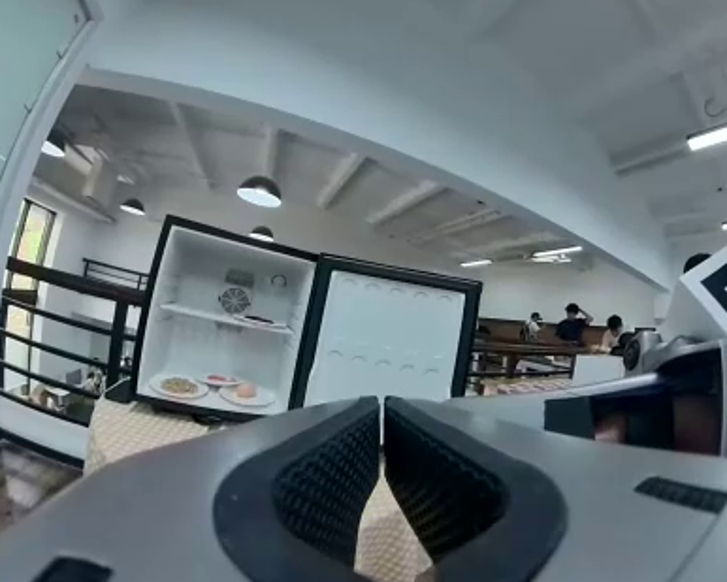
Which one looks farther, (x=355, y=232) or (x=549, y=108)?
(x=355, y=232)

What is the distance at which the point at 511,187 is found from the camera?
6.859 feet

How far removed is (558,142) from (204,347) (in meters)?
3.455

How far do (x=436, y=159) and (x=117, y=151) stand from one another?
495.4 centimetres

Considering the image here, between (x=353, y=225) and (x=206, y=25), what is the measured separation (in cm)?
397.3

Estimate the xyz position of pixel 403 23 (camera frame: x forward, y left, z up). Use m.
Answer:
(1.757, -0.323, 2.225)

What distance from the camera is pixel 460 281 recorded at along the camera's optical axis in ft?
2.246

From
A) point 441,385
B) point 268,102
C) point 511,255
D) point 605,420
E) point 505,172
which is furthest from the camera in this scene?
point 511,255

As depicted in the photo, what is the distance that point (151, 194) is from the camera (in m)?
4.285

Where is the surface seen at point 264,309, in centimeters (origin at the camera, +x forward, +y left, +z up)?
(90.0, 31.8, -6.4)

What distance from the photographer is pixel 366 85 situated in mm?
1661

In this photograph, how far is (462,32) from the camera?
193.7cm

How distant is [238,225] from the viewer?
4.806 m

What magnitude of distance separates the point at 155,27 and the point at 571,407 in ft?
8.175

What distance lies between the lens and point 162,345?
0.727 metres

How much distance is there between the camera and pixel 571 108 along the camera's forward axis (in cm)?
233.6

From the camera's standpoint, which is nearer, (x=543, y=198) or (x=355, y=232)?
(x=543, y=198)

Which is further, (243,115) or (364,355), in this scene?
(243,115)

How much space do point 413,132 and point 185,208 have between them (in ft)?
14.748

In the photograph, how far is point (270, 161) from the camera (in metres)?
4.317

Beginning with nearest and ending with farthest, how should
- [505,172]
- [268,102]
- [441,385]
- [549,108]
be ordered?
[441,385] < [268,102] < [505,172] < [549,108]

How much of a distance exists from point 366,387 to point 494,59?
3119 millimetres

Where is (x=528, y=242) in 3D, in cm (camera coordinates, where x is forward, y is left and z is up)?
(448.1, -288.4, 80.9)
